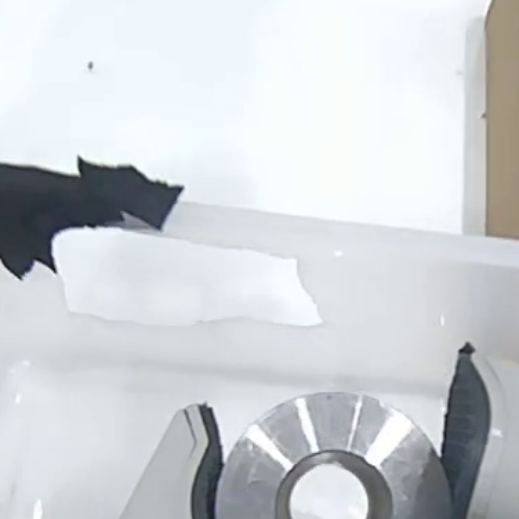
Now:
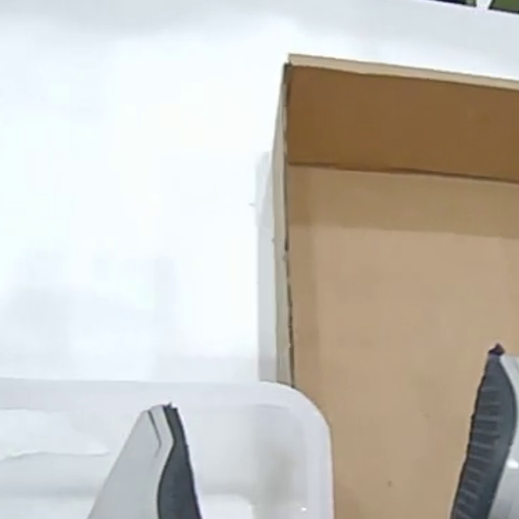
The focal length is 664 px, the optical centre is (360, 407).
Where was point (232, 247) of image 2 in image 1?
[436, 120]
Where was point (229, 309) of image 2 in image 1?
[431, 190]
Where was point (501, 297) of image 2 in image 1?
out of view
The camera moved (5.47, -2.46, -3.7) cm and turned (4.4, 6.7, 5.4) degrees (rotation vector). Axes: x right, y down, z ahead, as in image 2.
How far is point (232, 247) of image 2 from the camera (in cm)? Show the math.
Match in image 1: (436, 120)
Lens distortion: small
Corrected for the turn = (436, 120) rotated by (-4.4, -6.7, -5.4) degrees = (333, 178)
Parallax in x = 333 − 232 = 101 px
Pixels from centre = 333 − 360 = -27 px
Depth = (focal length × move right − pixels from centre × move ahead) ÷ parallax = (664 × 5.47 − (-27) × (-3.7)) ÷ 101 = (3632.08 − 99.9) ÷ 101 = 3532.18 ÷ 101 = 35.0 cm
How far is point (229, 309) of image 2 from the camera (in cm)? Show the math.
Match in image 1: (431, 190)
Lens distortion: small
Corrected for the turn = (431, 190) rotated by (-4.4, -6.7, -5.4) degrees = (335, 244)
Parallax in x = 335 − 229 = 106 px
Pixels from centre = 335 − 360 = -25 px
Depth = (focal length × move right − pixels from centre × move ahead) ÷ parallax = (664 × 5.47 − (-25) × (-3.7)) ÷ 106 = (3632.08 − 92.5) ÷ 106 = 3539.58 ÷ 106 = 33.4 cm
